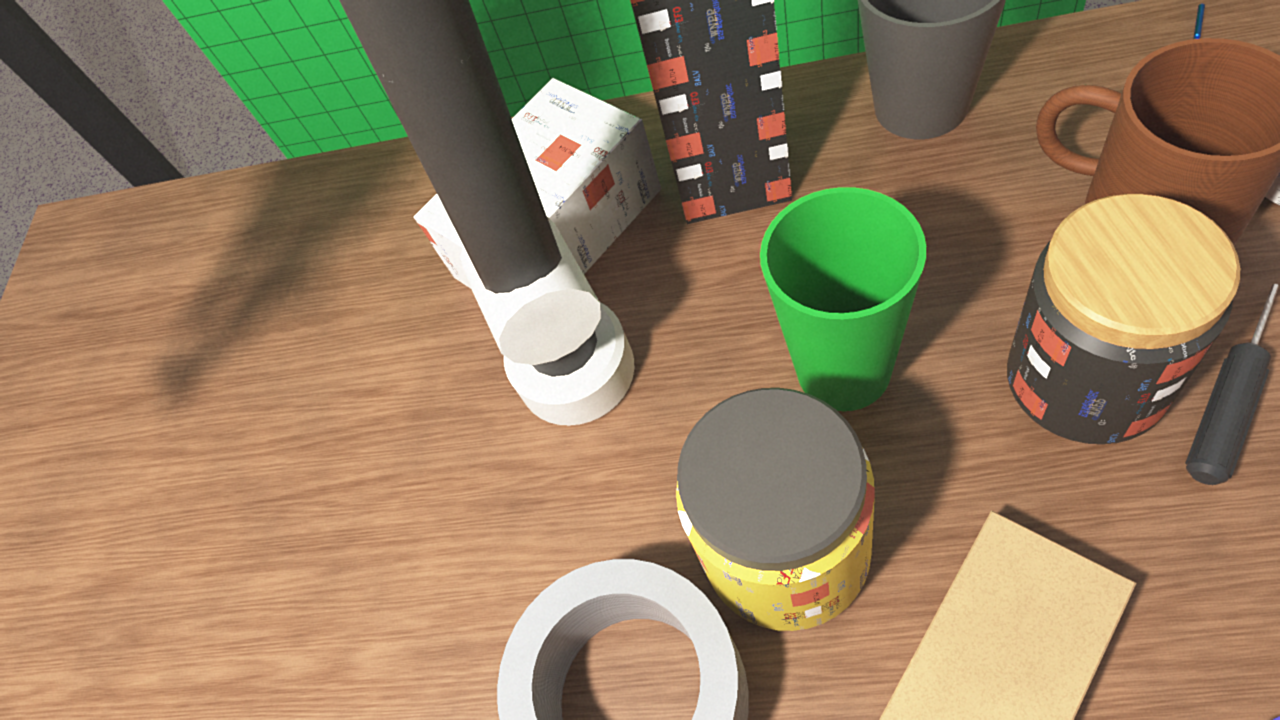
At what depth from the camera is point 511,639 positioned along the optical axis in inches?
16.08

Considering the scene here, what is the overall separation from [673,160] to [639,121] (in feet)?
0.119

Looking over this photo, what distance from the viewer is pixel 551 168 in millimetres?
526

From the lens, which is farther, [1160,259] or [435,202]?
[435,202]

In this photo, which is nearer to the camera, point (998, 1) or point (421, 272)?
point (998, 1)

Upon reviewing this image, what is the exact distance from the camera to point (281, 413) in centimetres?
56.0

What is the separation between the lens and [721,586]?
400 millimetres

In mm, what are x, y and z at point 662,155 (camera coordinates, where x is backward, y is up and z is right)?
(-601, 138, 15)

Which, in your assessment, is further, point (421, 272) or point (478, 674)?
point (421, 272)

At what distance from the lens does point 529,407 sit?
51.1 cm

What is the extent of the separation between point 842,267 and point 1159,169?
157mm

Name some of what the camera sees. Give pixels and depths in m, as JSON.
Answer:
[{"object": "cup", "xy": [843, 274], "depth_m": 0.463}, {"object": "jar", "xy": [1120, 316], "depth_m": 0.361}]

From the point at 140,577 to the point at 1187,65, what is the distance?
0.642 meters

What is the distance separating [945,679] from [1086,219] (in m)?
0.209

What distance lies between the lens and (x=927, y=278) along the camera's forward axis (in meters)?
0.513

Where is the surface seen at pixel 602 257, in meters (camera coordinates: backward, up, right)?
(-0.569, 0.065, -0.024)

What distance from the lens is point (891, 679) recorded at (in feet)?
1.352

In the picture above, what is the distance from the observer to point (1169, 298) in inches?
14.21
